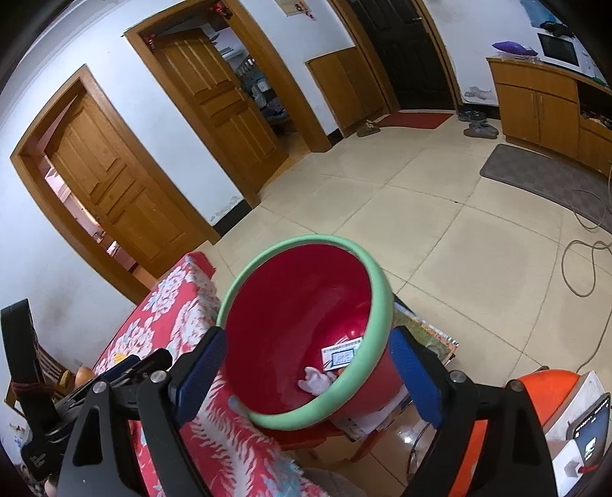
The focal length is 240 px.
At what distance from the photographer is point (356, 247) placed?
25.5 cm

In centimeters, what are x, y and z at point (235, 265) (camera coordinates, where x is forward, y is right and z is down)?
(147.5, -46.5, -0.3)

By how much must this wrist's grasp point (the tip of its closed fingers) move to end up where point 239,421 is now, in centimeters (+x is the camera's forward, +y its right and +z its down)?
(4.1, -6.2, 10.3)

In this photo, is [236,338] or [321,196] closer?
[236,338]

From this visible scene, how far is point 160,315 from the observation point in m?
0.37

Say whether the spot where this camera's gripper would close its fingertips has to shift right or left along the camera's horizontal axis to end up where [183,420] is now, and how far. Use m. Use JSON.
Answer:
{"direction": "left", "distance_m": 0.045}

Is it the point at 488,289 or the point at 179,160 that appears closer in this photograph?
the point at 488,289

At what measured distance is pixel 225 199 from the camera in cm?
176.7

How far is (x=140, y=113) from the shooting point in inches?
43.20

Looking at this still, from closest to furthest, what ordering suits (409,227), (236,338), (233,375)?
(233,375), (236,338), (409,227)

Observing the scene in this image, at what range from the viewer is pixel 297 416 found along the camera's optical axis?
6.62 inches

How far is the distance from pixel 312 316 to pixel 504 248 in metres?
0.78

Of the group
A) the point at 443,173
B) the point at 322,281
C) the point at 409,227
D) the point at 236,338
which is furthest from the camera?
the point at 443,173

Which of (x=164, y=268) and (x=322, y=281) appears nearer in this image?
(x=322, y=281)

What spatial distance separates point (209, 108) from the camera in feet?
5.27

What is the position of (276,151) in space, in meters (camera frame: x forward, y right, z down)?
(2.334, -0.328, -1.241)

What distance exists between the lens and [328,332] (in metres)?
0.46

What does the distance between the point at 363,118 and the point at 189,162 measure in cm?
176.2

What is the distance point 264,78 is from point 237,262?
3.68 meters

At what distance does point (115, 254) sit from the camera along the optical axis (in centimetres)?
248.4

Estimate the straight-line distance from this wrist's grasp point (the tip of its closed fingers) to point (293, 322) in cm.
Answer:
29.5

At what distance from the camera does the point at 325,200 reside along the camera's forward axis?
57.04 inches

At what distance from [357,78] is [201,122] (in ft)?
5.31

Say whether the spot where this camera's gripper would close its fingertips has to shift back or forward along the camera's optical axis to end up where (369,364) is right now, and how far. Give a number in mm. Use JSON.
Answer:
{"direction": "forward", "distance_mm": 41}

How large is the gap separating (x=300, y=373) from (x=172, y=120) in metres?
1.81

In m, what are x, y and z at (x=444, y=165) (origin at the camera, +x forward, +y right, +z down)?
(1.111, 0.805, -0.586)

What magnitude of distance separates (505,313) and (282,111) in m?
3.90
